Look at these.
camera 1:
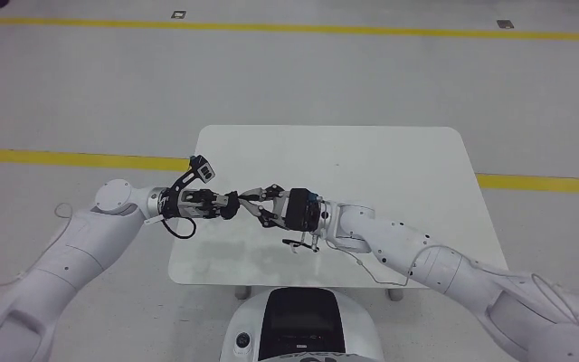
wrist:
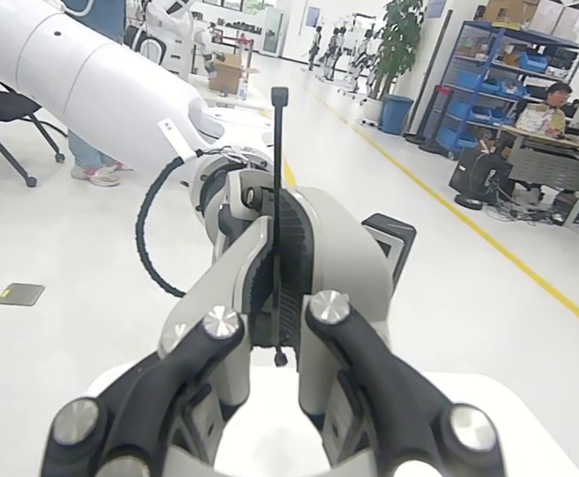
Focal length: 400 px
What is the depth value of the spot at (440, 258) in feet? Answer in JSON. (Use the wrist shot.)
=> {"answer_ft": 8.3}
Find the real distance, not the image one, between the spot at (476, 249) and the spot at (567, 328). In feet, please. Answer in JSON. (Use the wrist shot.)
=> {"answer_ft": 2.5}
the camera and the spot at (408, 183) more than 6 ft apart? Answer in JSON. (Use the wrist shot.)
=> {"answer": true}
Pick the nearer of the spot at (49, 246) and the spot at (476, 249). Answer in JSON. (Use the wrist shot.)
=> {"answer": "spot at (49, 246)"}
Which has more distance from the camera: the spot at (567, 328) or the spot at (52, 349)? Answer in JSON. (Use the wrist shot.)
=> {"answer": "spot at (567, 328)"}
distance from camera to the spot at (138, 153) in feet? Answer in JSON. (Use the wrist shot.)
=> {"answer_ft": 1.0}
